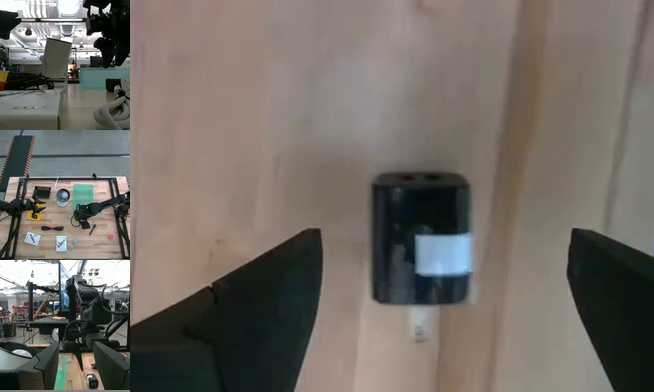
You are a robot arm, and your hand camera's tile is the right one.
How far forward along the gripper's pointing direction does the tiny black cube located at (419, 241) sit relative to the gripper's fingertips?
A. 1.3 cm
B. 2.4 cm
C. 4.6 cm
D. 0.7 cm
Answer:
B. 2.4 cm
